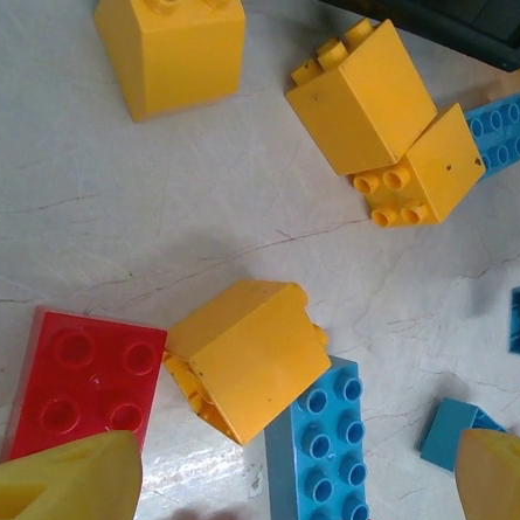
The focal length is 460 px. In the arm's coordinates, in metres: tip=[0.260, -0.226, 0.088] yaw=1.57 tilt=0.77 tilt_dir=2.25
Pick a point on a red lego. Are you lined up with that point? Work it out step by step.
Red lego: at (84, 379)
Spot straight below the gripper: (208, 411)
Error right in the picture ≈ -0.029 m
Error up in the picture ≈ 0.011 m
Picture right, in the arm's axes = (cos(yaw), sin(yaw)) = (cos(1.57), sin(1.57)) = (0.001, 1.000)
Picture up, in the arm's axes = (-sin(yaw), cos(yaw)) = (-1.000, 0.001)
Move = error right · picture right + error up · picture up = -0.029 · (0.001, 1.000) + 0.011 · (-1.000, 0.001) = (-0.011, -0.029) m
Target = tip + move = (0.260, -0.226) + (-0.011, -0.029) = (0.249, -0.255) m
Distance to move = √((-0.011)² + (-0.029)²) = 0.031 m
Lined up (within 0.02 m)? 0.031 ≥ 0.02, so no
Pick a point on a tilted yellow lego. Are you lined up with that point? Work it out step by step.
Tilted yellow lego: at (255, 356)
Spot straight below the gripper: (208, 411)
Error right in the picture ≈ 0.014 m
Error up in the picture ≈ 0.014 m
Picture right, in the arm's axes = (cos(yaw), sin(yaw)) = (cos(1.57), sin(1.57)) = (0.001, 1.000)
Picture up, in the arm's axes = (-sin(yaw), cos(yaw)) = (-1.000, 0.001)
Move = error right · picture right + error up · picture up = 0.014 · (0.001, 1.000) + 0.014 · (-1.000, 0.001) = (-0.014, 0.014) m
Target = tip + move = (0.260, -0.226) + (-0.014, 0.014) = (0.246, -0.212) m
Distance to move = √((-0.014)² + 0.014²) = 0.01980 m
Lined up (within 0.02 m)? 0.01980 < 0.02, so yes
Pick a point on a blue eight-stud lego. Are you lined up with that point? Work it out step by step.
Blue eight-stud lego: at (324, 449)
Spot straight below the gripper: (208, 411)
Error right in the picture ≈ 0.048 m
Error up in the picture ≈ -0.023 m
Picture right, in the arm's axes = (cos(yaw), sin(yaw)) = (cos(1.57), sin(1.57)) = (0.001, 1.000)
Picture up, in the arm's axes = (-sin(yaw), cos(yaw)) = (-1.000, 0.001)
Move = error right · picture right + error up · picture up = 0.048 · (0.001, 1.000) + (-0.023) · (-1.000, 0.001) = (0.023, 0.048) m
Target = tip + move = (0.260, -0.226) + (0.023, 0.048) = (0.283, -0.178) m
Distance to move = √(0.023² + 0.048²) = 0.053 m
Lined up (within 0.02 m)? 0.053 ≥ 0.02, so no
